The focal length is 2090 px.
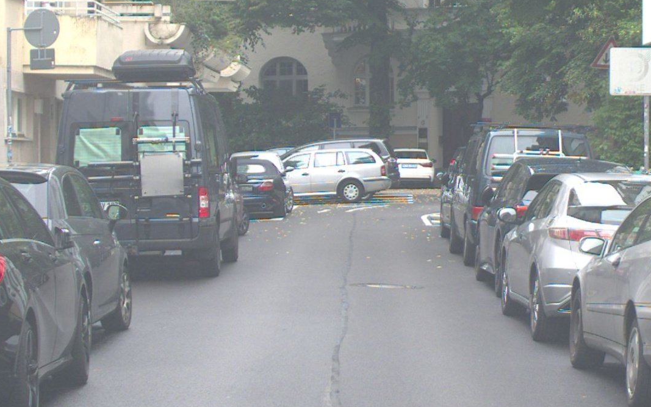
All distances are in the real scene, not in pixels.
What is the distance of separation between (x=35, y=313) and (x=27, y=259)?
0.28 metres

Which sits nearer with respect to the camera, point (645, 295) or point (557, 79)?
point (645, 295)

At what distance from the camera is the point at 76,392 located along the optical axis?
13.7 metres

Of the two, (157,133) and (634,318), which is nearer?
(634,318)

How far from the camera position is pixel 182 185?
2503cm

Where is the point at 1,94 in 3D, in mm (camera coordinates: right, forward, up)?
(-4911, 31744, 1635)

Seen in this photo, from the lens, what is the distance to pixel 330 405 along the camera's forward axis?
12626 mm

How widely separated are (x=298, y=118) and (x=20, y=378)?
67.3 metres

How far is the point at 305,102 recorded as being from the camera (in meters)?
77.6

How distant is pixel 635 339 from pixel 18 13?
19912mm

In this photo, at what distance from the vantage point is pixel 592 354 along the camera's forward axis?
1583 cm

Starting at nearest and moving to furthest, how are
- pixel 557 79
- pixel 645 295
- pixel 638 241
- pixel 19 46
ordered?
pixel 645 295 → pixel 638 241 → pixel 19 46 → pixel 557 79

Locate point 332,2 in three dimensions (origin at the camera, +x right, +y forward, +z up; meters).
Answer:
(0.22, 70.10, 6.69)

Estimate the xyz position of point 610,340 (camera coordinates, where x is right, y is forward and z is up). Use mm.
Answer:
(2048, 15014, -978)

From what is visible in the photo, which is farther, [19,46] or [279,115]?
[279,115]

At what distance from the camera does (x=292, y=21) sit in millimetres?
70440

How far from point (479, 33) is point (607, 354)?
56.4 meters

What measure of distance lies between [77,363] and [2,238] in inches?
88.0

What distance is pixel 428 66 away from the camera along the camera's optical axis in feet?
246

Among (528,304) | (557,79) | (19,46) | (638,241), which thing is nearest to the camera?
(638,241)

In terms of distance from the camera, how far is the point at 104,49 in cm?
3415

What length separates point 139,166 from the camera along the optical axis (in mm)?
25200

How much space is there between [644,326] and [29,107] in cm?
2036
